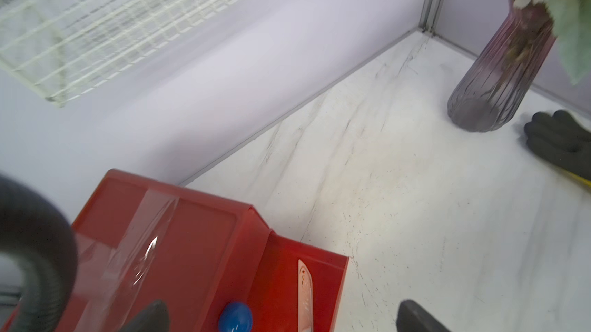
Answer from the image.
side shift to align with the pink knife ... Right 2.2 cm
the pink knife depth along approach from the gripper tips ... 11.9 cm
